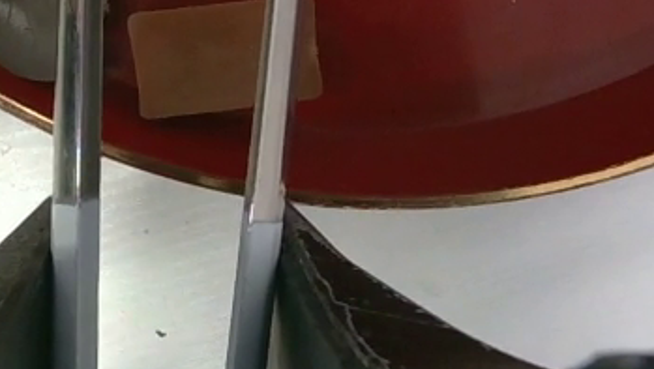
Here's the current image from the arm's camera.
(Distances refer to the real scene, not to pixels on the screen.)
Query: How long would a straight line from the spot at 308,341 to the spot at 207,317 be?
Result: 10.4 centimeters
Query: Does the spot at 645,233 or the spot at 602,143 sit farther from the camera?
Result: The spot at 645,233
Query: The spot at 207,317 — depth?
Result: 19.1 centimeters
Query: How far are the spot at 628,221 and the spot at 435,68 from each other?
Result: 6.1 centimeters
Query: Is the spot at 628,221 located more distant from the camera compared to the spot at 308,341?
Result: Yep
Query: What distance separates the spot at 426,173 from the camera?
Result: 17.0 centimeters
